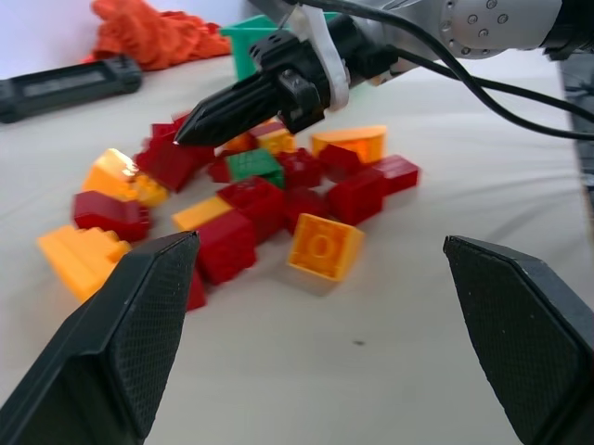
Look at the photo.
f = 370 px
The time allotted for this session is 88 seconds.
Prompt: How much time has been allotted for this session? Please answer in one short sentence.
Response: The session has been allotted 88 seconds.

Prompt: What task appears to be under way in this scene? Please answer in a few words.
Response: Picking up toy blocks

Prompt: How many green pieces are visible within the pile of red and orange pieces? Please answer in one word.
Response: One

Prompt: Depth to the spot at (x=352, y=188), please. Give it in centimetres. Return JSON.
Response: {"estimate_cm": 23.6}

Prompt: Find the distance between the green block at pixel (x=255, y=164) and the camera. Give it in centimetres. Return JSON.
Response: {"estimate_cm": 26.3}

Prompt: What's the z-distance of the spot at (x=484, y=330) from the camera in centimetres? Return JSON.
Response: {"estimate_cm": 8.1}

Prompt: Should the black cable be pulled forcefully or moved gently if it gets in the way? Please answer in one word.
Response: Gently

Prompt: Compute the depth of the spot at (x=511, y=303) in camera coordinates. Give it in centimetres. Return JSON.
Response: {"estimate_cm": 7.3}

